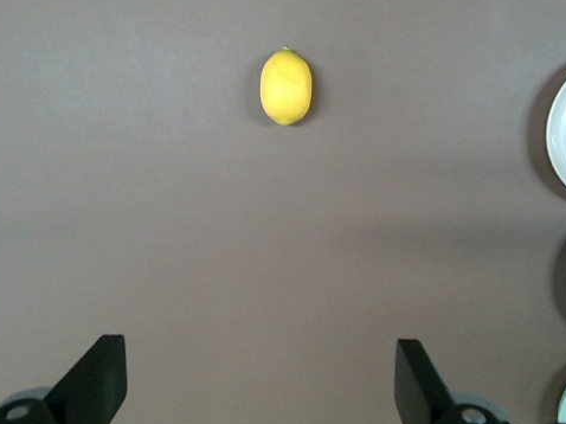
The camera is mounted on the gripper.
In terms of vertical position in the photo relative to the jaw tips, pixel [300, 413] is further down.
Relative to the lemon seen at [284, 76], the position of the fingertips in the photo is lower.
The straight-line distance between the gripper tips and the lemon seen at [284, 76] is 414 millimetres.
